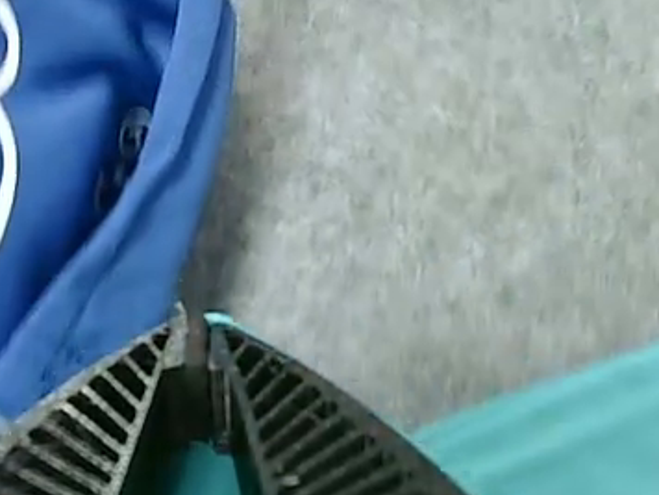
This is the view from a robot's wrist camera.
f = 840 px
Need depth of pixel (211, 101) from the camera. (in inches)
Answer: Approximately 9 inches.
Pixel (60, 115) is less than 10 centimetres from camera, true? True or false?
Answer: false
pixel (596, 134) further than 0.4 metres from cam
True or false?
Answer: false
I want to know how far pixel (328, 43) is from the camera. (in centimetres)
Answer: Roughly 28 centimetres.
